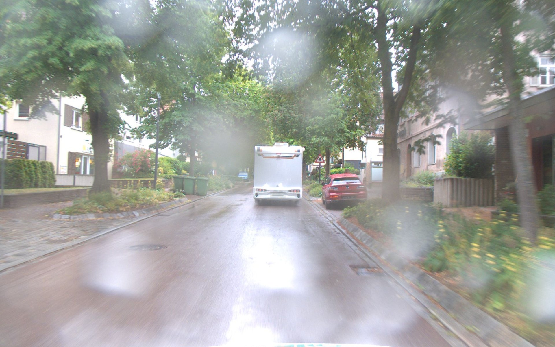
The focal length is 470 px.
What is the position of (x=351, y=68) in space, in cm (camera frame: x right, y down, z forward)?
(253, -355, 1705)

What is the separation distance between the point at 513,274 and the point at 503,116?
12821 mm

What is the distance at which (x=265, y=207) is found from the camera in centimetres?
2072

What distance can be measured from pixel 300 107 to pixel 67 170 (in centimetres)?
1654

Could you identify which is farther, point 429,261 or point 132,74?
point 132,74

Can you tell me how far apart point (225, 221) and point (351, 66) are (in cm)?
605

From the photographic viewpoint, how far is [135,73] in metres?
19.7

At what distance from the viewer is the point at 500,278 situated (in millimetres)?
5030

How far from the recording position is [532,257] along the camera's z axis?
4600mm

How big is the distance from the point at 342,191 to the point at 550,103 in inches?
334

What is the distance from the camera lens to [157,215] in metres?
16.4

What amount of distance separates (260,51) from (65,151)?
24991mm

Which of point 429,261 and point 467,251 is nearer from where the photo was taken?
point 467,251

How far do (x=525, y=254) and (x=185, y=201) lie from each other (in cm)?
1899

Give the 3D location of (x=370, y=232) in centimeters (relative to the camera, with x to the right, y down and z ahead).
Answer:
(206, 137, 1091)

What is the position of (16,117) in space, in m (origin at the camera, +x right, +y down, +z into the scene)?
(-17.03, -3.25, 29.98)

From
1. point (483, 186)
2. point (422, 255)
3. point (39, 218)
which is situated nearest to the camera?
point (422, 255)

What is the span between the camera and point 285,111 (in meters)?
31.6

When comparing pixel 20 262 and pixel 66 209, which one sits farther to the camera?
pixel 66 209

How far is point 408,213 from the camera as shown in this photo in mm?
9655

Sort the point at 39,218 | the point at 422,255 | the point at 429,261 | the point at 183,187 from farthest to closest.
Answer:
1. the point at 183,187
2. the point at 39,218
3. the point at 422,255
4. the point at 429,261

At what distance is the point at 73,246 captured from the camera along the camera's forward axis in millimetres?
9632

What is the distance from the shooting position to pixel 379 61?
1221cm
